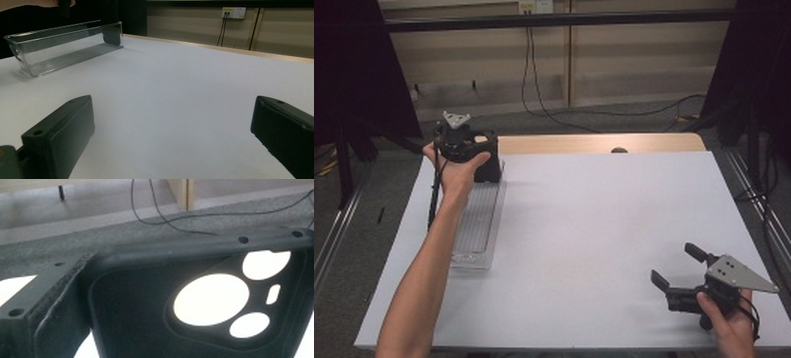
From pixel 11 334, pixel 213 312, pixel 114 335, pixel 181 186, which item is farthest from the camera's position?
pixel 181 186

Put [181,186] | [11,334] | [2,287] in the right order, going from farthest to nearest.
[181,186]
[2,287]
[11,334]

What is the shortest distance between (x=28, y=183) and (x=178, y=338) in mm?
1387

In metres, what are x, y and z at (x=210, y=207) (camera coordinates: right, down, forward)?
(0.300, -0.340, 1.603)

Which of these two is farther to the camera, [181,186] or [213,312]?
[181,186]

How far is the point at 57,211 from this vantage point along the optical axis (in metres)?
1.669

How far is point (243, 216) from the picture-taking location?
5.038 ft

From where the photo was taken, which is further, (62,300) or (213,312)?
(213,312)

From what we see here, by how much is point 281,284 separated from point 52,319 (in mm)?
63

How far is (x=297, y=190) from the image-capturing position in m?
1.680

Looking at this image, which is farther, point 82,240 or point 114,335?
point 82,240

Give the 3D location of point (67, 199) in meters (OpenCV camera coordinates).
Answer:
(-0.522, -0.406, 1.746)

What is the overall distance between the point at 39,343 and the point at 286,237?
64 millimetres

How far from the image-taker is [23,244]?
58.90 inches

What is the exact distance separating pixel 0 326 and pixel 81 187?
1.887 metres

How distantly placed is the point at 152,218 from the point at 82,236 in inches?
14.50

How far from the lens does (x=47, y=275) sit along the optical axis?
8.2 centimetres

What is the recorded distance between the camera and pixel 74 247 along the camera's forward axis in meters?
1.456

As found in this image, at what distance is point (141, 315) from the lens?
0.087 m

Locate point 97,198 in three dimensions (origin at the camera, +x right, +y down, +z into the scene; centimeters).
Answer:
(-34.8, -41.3, 172.8)

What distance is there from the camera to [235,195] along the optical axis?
1663mm

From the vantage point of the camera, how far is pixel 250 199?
1.638 metres

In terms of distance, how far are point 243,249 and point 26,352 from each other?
2.17 inches
